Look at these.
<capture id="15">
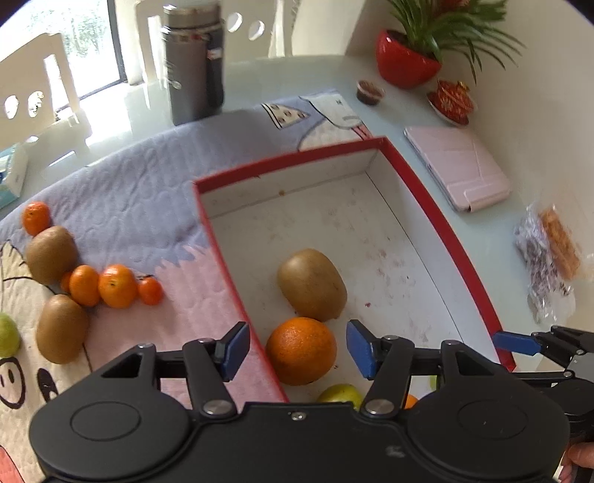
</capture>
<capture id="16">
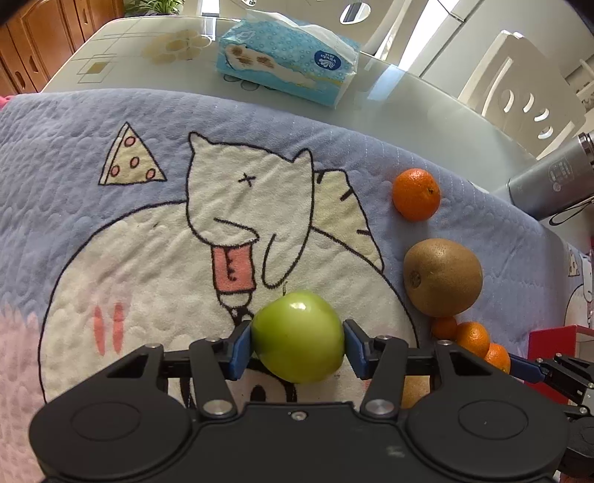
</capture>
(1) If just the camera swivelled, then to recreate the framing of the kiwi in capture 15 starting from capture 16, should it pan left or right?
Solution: Right
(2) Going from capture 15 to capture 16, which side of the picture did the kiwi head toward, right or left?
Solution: Right
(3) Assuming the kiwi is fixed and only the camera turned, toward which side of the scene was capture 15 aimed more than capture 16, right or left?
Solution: Right
